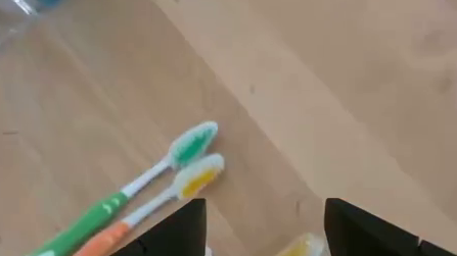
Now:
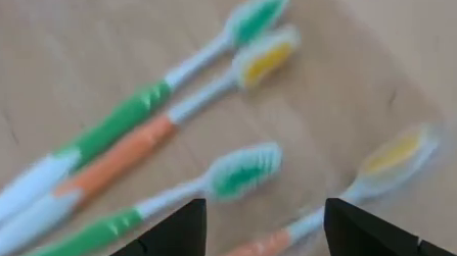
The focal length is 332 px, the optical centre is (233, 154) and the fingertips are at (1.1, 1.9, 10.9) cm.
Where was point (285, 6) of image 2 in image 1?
[213, 138]
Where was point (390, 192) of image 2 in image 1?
out of view
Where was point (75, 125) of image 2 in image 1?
[51, 229]
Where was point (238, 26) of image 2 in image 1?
[177, 151]
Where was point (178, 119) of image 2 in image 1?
[133, 223]
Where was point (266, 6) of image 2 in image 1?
[197, 138]
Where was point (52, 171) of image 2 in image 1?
out of view
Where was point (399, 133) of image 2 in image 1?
[298, 237]
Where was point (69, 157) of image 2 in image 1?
out of view
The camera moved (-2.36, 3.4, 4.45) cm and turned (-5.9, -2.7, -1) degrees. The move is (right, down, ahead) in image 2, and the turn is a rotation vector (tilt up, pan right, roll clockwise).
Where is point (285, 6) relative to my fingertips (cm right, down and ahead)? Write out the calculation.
Same point in image 1: (213, 138)
Lens distortion: small
Without the rotation = (213, 138) rotated by (5.9, 2.7, 1) degrees = (229, 103)
Parallax in y = 103 − 6 = 97 px
Pixels from centre = 103 − 154 = -51 px
Depth = (focal length × move down − pixels from centre × move ahead) ÷ parallax = (332 × 3.4 − (-51) × 4.45) ÷ 97 = (1128.8 − (-226.95)) ÷ 97 = 1355.75 ÷ 97 = 14.0 cm
Right of the camera = (x − centre x) × depth ÷ focal length = (285 − 233) × 14.0 ÷ 332 = 2.2 cm
Down from the camera = (y − centre y) × depth ÷ focal length = (6 − 154) × 14.0 ÷ 332 = -6.2 cm
From the fingertips = (right, down, depth) − fingertips = (2.2, -6.2, 14.0) − (1.1, 1.9, 10.9) = (1.1, -8.1, 3.1) cm
Would closing now pinch that exact spot? no
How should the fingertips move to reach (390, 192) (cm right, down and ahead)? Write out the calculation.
Same point in image 1: out of view, so can't triangulate
Estimated depth ≈ 12.8 cm
Right of the camera = (x − centre x) × depth ÷ focal length = (390 − 233) × 12.8 ÷ 332 = 6.1 cm
Down from the camera = (y − centre y) × depth ÷ focal length = (192 − 154) × 12.8 ÷ 332 = 1.5 cm
From the fingertips = (right, down, depth) − fingertips = (6.1, 1.5, 12.8) − (1.1, 1.9, 10.9) = (5.0, -0.4, 1.9) cm
Would closing now pinch that exact spot? no
